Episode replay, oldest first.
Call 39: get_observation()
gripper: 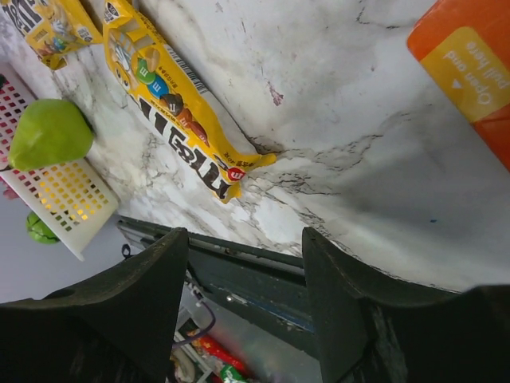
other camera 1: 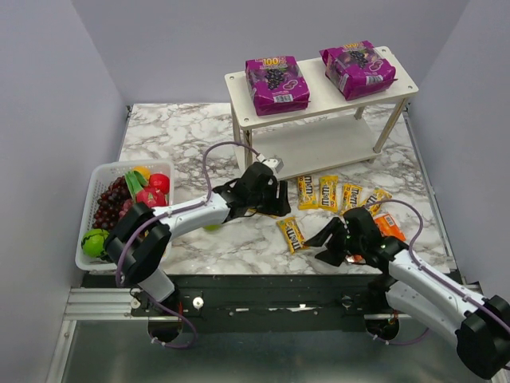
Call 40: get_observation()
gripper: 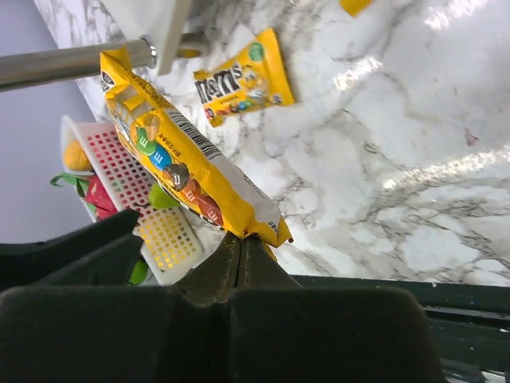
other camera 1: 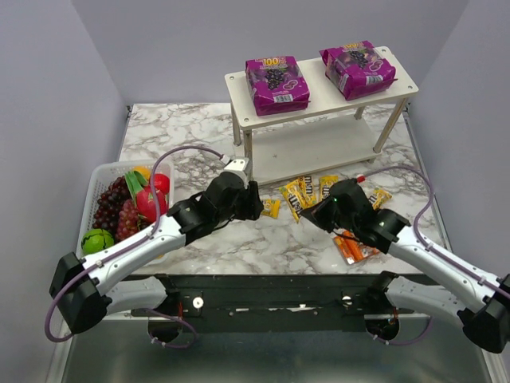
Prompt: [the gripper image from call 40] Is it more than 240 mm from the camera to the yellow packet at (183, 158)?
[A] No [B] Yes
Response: [A]

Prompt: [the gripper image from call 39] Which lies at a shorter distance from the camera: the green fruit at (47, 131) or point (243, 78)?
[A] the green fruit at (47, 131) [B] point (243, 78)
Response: [B]

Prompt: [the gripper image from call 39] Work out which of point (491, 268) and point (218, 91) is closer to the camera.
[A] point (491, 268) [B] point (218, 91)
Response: [A]

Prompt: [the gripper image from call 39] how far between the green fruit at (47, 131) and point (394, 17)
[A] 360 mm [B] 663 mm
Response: [A]

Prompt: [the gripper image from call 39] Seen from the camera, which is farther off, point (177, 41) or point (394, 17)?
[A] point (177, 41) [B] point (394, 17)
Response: [A]

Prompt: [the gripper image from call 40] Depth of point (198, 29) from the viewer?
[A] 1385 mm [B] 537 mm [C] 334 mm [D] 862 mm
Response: [C]

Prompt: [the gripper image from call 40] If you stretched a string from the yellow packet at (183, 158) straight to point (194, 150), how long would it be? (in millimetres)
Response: 6 mm

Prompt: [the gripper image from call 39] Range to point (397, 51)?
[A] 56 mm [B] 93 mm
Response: [B]

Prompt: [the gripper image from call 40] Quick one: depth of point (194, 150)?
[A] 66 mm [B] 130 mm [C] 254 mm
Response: [B]

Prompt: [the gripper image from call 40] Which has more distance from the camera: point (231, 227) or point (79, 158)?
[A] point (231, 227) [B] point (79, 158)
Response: [B]

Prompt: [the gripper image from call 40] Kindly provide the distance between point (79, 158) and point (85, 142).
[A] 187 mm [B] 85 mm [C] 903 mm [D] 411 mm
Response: [B]

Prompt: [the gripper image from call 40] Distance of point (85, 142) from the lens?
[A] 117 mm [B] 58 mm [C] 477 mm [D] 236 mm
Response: [C]

